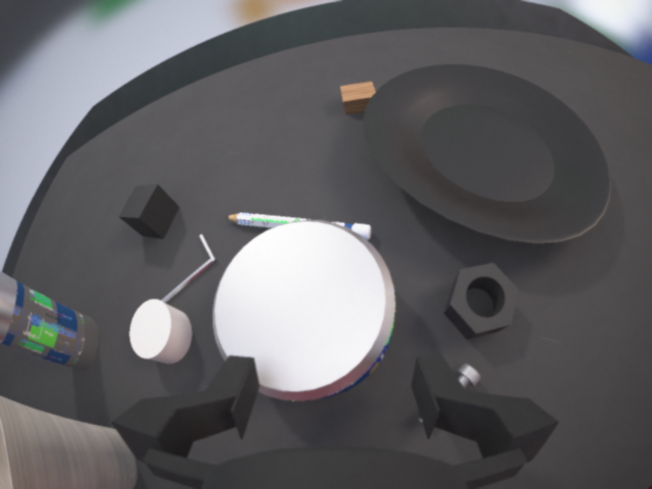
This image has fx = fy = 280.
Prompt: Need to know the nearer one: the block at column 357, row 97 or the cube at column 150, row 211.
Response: the cube

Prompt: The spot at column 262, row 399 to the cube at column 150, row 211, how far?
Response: 6.2 in

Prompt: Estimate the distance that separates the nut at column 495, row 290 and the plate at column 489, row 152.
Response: 4.2 in

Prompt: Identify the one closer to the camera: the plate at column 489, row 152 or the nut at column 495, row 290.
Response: the nut

